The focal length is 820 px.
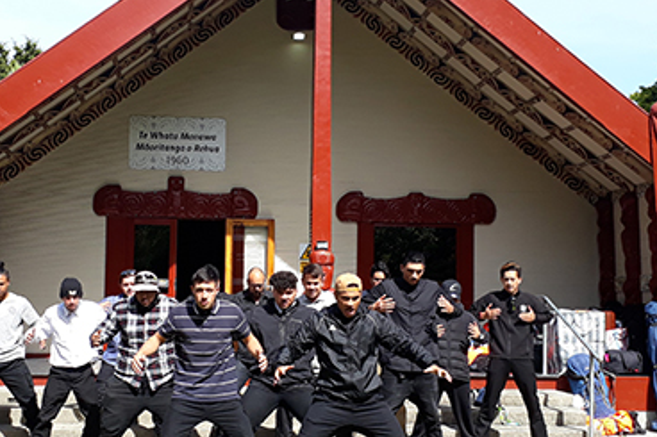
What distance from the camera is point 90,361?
23.1 ft

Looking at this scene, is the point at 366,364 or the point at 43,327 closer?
the point at 366,364

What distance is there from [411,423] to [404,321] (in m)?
1.80

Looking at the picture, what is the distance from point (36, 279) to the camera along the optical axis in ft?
38.6

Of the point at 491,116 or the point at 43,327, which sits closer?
the point at 43,327

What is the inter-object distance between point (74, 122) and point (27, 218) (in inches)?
62.4

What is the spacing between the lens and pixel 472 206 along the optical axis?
12829 mm

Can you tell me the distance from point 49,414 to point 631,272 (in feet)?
27.3

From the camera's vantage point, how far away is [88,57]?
29.6 feet

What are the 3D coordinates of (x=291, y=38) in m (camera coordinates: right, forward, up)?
(-0.56, 12.44, 2.76)

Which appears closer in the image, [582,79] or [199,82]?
[582,79]

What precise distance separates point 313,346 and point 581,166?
7680mm

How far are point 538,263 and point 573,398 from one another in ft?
11.4

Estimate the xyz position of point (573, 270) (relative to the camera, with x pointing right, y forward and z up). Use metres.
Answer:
(3.77, 13.02, -0.79)

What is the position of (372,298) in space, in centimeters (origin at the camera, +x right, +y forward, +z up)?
(39, 757, -73)

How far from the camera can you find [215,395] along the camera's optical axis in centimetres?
555

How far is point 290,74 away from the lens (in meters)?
12.5

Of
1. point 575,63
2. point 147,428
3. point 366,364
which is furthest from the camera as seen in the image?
point 575,63

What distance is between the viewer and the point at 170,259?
1213cm

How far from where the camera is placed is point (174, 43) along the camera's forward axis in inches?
462

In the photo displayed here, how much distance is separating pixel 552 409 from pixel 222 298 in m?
4.73

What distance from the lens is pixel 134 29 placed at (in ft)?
30.0

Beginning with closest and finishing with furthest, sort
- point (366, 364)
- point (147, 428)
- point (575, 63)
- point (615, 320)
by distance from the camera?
1. point (366, 364)
2. point (147, 428)
3. point (575, 63)
4. point (615, 320)
